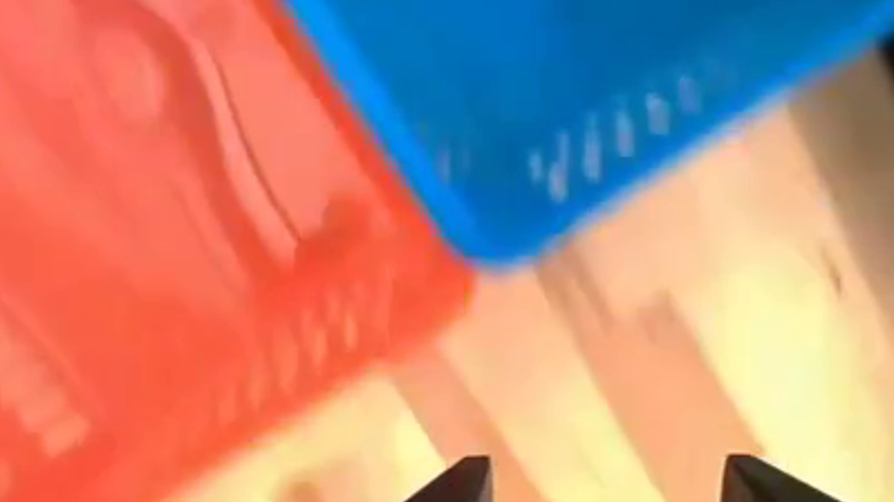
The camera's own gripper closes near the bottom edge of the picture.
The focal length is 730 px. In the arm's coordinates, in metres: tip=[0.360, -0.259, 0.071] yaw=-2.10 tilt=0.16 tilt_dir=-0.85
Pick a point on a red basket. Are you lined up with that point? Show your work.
Red basket: pixel (128, 245)
Spot straight below the gripper: (574, 371)
Offset right in the picture ≈ -0.103 m
Offset up in the picture ≈ 0.032 m
Picture right, in the arm's axes = (cos(yaw), sin(yaw)) = (cos(-2.10), sin(-2.10)) = (-0.505, -0.863)
Picture up, in the arm's axes = (-sin(yaw), cos(yaw)) = (0.863, -0.505)
Move = offset right * picture right + offset up * picture up = -0.103 * (-0.505, -0.863) + 0.032 * (0.863, -0.505) = (0.080, 0.073) m
New position = tip + move = (0.360, -0.259) + (0.080, 0.073) = (0.440, -0.186) m
Length of the move = sqrt(0.080^2 + 0.073^2) = 0.108 m
Lined up (within 0.02 m)? 0.108 >= 0.02, so no
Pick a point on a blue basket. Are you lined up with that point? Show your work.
Blue basket: pixel (538, 70)
Spot straight below the gripper: (574, 371)
Offset right in the picture ≈ -0.009 m
Offset up in the picture ≈ 0.071 m
Picture right, in the arm's axes = (cos(yaw), sin(yaw)) = (cos(-2.10), sin(-2.10)) = (-0.505, -0.863)
Picture up, in the arm's axes = (-sin(yaw), cos(yaw)) = (0.863, -0.505)
Move = offset right * picture right + offset up * picture up = -0.009 * (-0.505, -0.863) + 0.071 * (0.863, -0.505) = (0.066, -0.028) m
New position = tip + move = (0.360, -0.259) + (0.066, -0.028) = (0.426, -0.287) m
Length of the move = sqrt(0.066^2 + (-0.028)^2) = 0.072 m
Lined up (within 0.02 m)? 0.072 >= 0.02, so no
